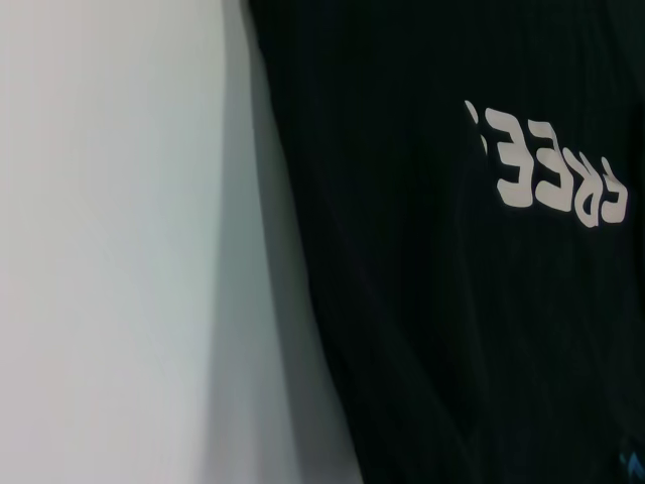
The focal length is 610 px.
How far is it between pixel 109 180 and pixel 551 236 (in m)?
0.246

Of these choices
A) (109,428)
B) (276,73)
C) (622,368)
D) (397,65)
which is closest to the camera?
(109,428)

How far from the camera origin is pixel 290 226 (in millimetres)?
219

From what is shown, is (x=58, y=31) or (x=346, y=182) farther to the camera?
(x=346, y=182)

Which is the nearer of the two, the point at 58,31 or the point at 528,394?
the point at 58,31

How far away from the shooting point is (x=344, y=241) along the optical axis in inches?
8.61

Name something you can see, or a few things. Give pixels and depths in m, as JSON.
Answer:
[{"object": "shirt", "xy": [454, 303], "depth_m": 0.246}]

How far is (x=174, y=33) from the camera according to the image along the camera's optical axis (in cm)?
20.3

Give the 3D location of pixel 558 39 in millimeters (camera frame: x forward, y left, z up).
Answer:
(406, -159, 135)

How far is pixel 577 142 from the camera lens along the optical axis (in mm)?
385

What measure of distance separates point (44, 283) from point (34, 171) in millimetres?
30

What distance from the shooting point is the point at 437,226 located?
25.6 cm

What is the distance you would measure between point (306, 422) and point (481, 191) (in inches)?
5.98

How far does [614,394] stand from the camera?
34.0 centimetres

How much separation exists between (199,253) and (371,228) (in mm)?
79

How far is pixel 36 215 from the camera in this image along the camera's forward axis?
16.1cm

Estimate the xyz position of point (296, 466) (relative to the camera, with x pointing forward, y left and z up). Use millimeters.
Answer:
(197, 6, -70)

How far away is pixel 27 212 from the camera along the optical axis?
0.522 ft
